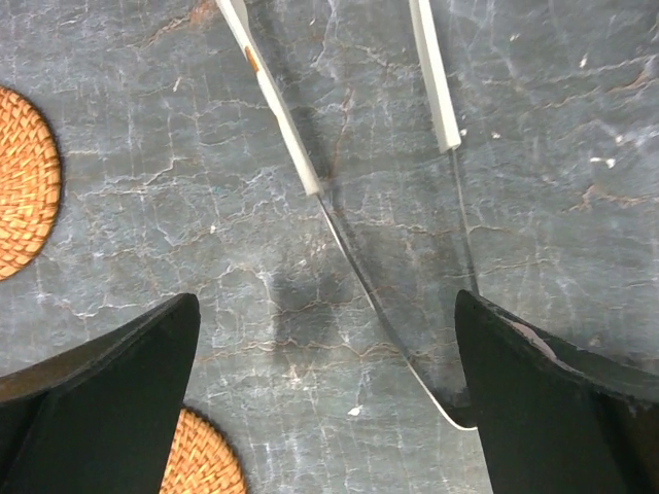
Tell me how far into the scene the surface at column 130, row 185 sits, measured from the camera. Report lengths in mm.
219 mm.
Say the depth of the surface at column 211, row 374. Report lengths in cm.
21.1 cm.
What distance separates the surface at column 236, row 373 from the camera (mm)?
209 mm.
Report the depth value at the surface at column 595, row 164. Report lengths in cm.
18.4 cm.
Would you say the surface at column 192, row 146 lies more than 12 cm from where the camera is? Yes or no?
Yes.
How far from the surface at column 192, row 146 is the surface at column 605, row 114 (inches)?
7.2 in.
